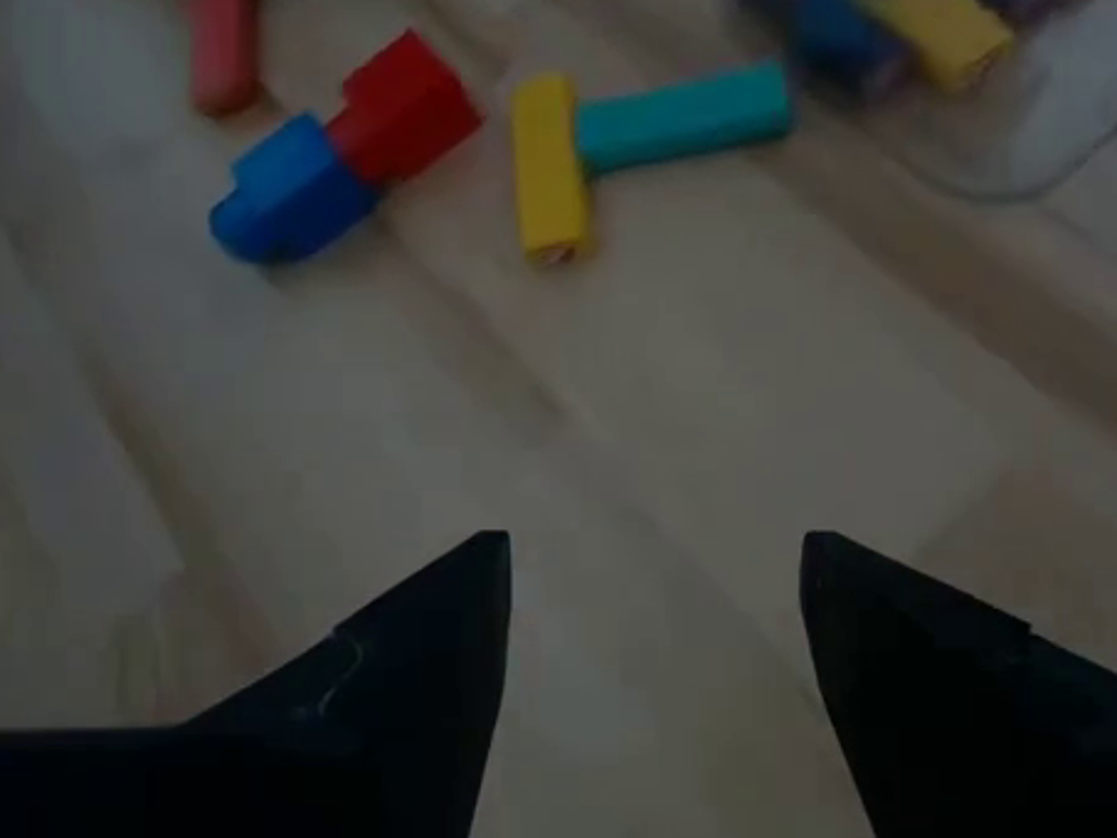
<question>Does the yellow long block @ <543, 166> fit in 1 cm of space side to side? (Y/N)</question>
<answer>N</answer>
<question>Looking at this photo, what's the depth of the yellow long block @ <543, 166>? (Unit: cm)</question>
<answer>It's about 29.1 cm away.</answer>
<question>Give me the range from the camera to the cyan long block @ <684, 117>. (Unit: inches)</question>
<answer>Estimated at 11.2 in.</answer>
